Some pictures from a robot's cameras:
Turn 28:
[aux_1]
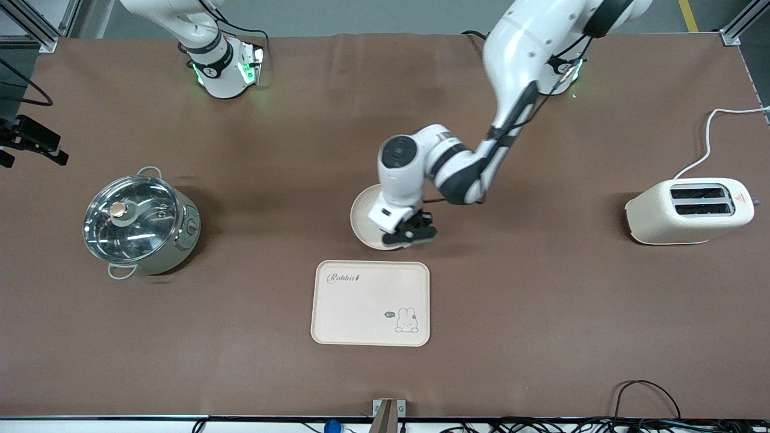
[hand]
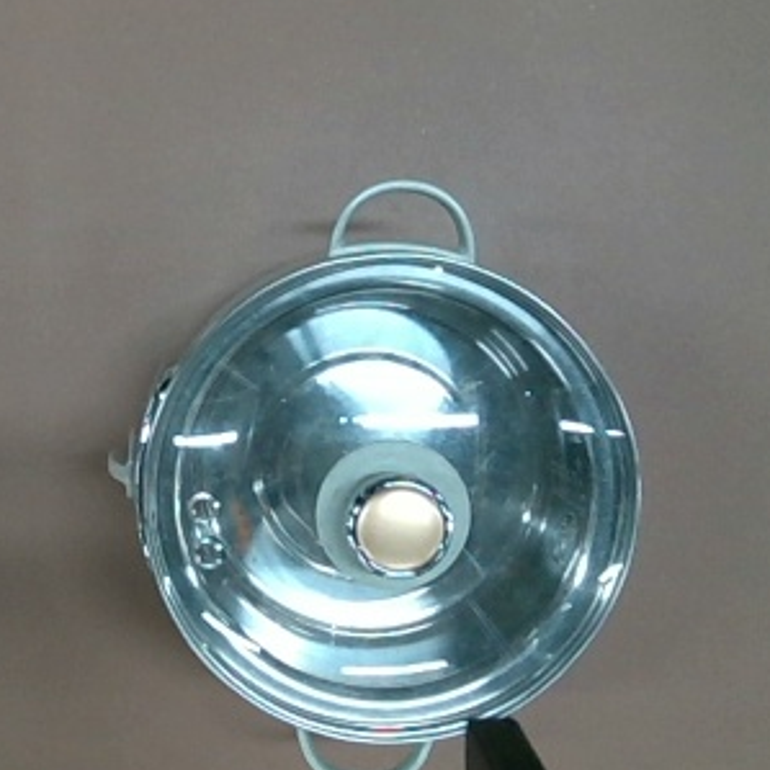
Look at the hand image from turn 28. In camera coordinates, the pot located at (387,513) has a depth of 17.1 inches.
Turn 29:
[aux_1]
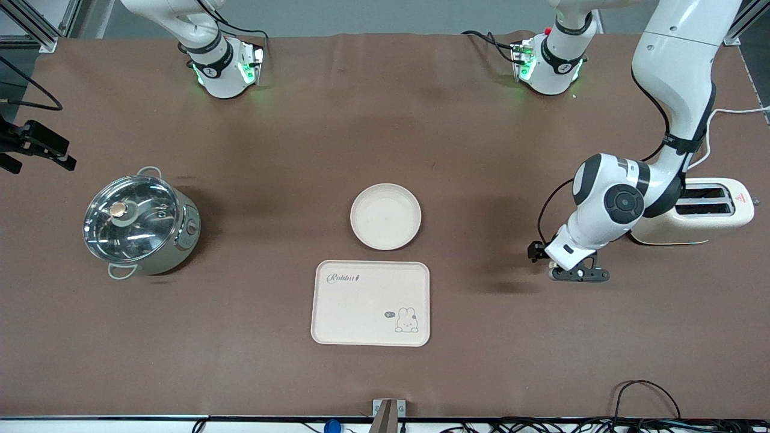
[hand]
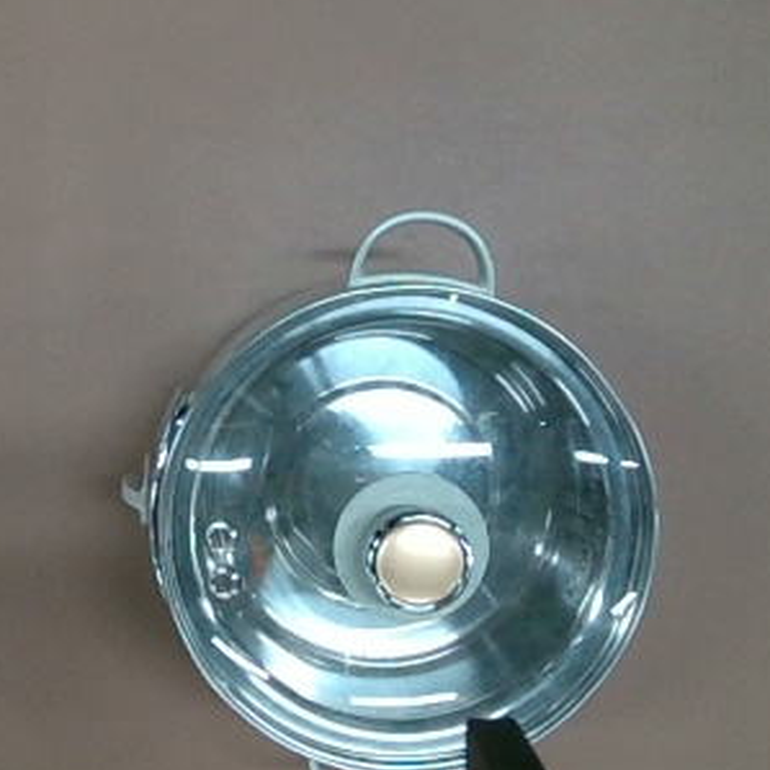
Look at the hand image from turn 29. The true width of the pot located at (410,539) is 9.4 inches.
